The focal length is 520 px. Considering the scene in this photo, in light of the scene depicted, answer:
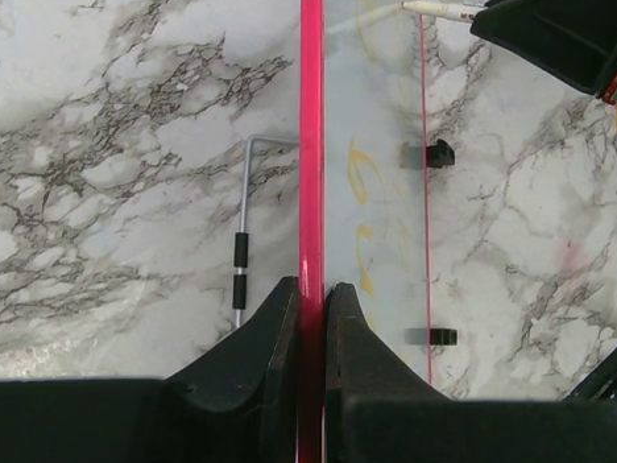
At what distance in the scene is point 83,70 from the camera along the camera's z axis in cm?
38.7

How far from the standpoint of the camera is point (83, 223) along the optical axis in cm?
37.4

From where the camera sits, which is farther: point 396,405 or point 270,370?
point 270,370

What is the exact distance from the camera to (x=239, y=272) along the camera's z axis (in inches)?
15.45

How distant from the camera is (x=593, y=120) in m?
0.50

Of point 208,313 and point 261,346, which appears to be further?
point 208,313

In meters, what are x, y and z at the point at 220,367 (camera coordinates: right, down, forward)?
(-0.014, 0.022, 0.085)

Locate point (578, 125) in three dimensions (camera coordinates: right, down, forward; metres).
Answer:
(0.265, -0.103, 0.491)

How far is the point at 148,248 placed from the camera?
38.2 centimetres

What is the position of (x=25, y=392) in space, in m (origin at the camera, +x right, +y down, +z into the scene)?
(-0.019, 0.011, 0.035)

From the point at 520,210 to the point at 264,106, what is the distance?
0.25 m

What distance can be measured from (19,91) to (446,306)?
1.201 ft

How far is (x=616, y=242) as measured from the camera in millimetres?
484

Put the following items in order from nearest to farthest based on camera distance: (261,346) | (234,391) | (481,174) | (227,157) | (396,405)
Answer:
(396,405) → (234,391) → (261,346) → (227,157) → (481,174)

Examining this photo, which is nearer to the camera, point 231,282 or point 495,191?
point 231,282

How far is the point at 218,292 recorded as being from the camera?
0.39 meters

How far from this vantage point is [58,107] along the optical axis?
14.95 inches

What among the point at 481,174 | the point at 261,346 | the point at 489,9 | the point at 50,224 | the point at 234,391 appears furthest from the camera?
the point at 481,174

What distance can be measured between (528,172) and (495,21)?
0.21 m

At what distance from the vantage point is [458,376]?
16.80 inches

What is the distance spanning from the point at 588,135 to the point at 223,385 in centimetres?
52.0

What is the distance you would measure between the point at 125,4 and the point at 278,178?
17.7 cm

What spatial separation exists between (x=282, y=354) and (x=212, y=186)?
320 mm
